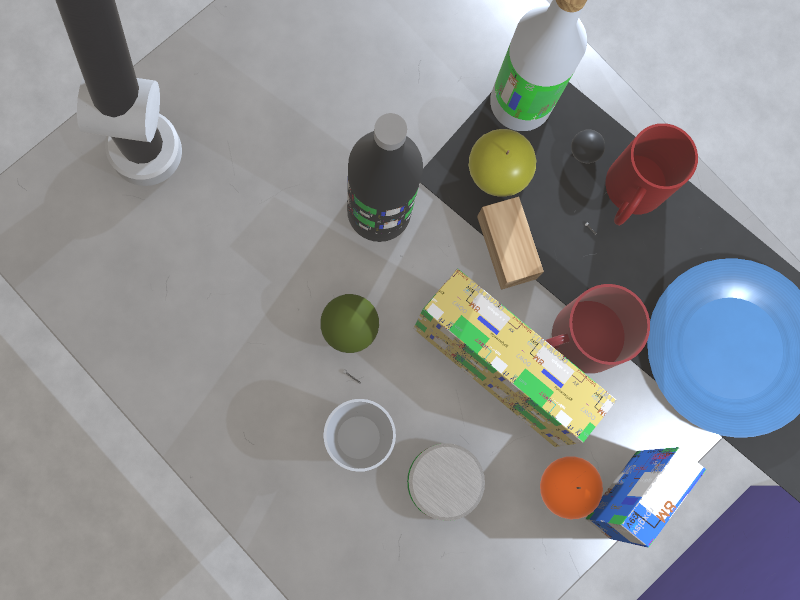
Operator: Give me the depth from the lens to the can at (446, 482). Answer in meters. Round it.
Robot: 1.2 m
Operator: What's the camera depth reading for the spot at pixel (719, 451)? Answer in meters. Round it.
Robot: 2.1 m
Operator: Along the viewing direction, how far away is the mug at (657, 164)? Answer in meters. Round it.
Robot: 1.3 m
